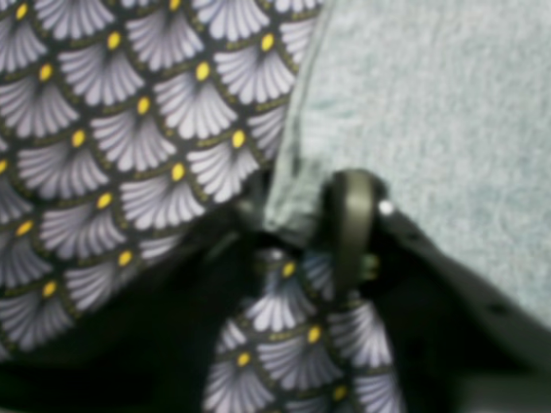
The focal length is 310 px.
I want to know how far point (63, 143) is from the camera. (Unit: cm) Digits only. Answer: 11.9
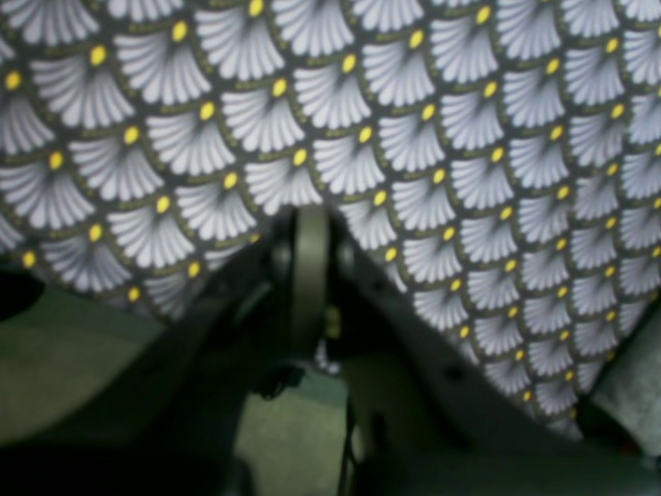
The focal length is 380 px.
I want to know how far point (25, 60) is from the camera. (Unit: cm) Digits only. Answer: 11.9
